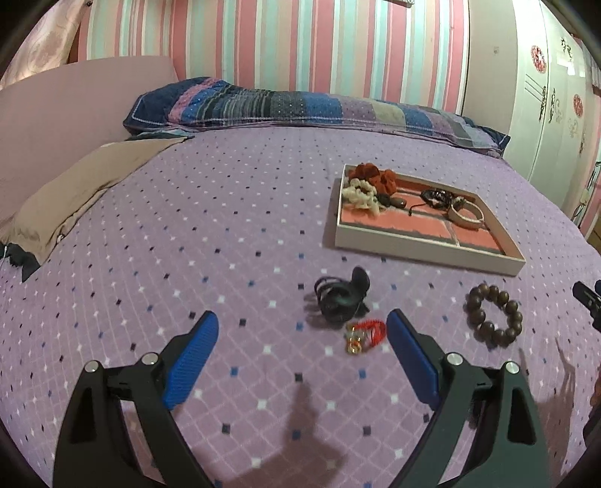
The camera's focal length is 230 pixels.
the surface at x=485, y=271 z-depth: 26.9 cm
the surface at x=427, y=115 farther than the surface at x=412, y=250 by: 67.7 cm
the surface at x=449, y=150 camera distance: 86.1 cm
more distant of the surface at x=369, y=248 / the surface at x=386, y=119: The surface at x=386, y=119
estimated depth of the surface at x=311, y=414: 14.3 cm
